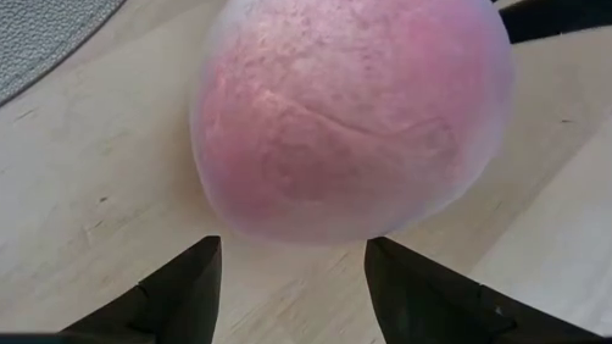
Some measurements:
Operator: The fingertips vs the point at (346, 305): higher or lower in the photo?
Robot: higher
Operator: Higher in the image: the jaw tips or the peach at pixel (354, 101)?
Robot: the peach at pixel (354, 101)
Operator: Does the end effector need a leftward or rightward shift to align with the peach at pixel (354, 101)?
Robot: right
